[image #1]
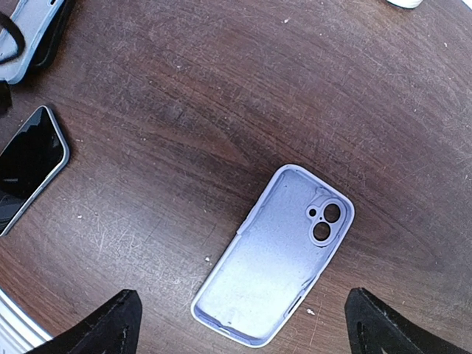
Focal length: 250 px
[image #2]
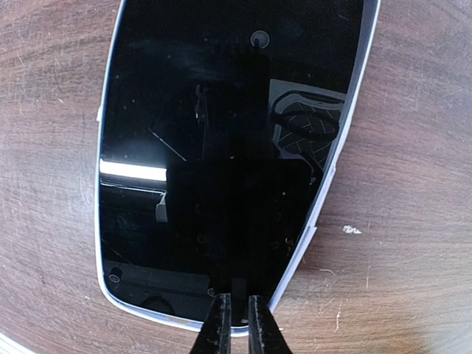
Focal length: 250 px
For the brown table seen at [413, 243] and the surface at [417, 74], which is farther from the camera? The brown table seen at [413, 243].
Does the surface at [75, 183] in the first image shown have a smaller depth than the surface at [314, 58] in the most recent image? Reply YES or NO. NO.
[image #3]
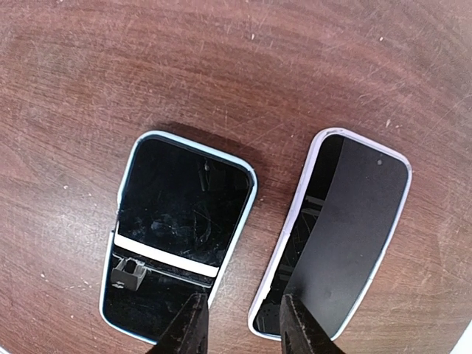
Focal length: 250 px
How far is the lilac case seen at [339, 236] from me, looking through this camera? 5.7 inches.
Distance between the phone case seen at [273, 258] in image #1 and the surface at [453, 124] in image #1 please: 10.0 inches.
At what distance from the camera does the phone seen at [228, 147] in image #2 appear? 3.1 inches.
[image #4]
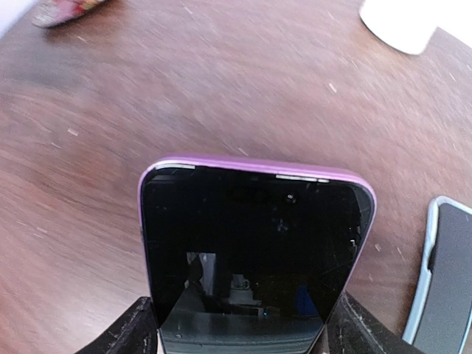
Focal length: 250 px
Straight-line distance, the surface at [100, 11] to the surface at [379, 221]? 16.8 inches.
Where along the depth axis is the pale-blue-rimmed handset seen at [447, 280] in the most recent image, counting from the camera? 5.7 inches.
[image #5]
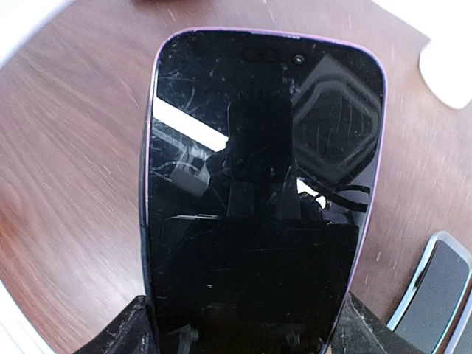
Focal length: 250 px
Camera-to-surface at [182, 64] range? 2.7 inches.
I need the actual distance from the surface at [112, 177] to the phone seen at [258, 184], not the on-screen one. 7.8 inches.
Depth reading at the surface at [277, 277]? 3.0 inches.
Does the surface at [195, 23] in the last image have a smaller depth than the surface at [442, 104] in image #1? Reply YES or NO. NO.
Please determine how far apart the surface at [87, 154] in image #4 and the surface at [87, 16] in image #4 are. 9.6 inches.
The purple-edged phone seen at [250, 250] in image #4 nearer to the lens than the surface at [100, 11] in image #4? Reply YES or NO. YES.
